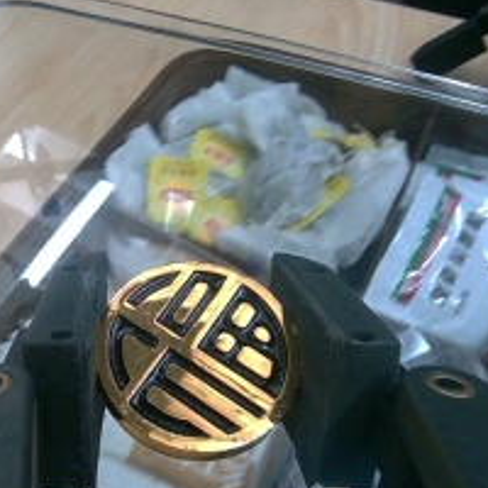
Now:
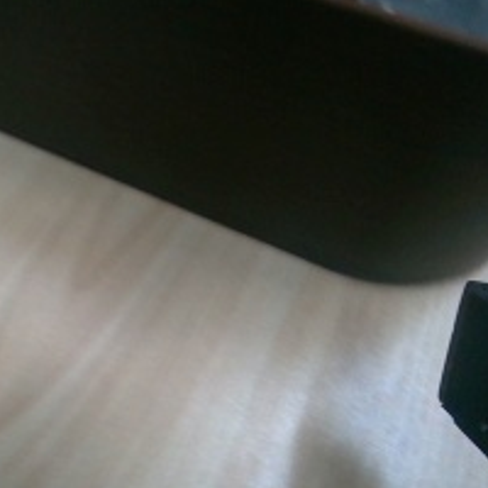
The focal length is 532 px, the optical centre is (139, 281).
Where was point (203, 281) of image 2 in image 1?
out of view
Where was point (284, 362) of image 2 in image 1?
out of view
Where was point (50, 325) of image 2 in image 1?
out of view
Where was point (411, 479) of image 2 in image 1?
out of view
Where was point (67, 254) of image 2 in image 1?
out of view
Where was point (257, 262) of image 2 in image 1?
out of view
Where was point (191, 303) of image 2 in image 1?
out of view
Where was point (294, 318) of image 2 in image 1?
out of view
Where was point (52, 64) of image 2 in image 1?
out of view
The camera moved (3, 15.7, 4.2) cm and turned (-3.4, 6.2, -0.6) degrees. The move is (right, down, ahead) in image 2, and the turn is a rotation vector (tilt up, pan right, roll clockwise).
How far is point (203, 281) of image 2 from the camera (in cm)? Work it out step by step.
Same point in image 1: out of view, so can't triangulate
Depth ≈ 12.8 cm
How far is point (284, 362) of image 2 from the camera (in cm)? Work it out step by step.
Same point in image 1: out of view, so can't triangulate
Depth ≈ 11.9 cm
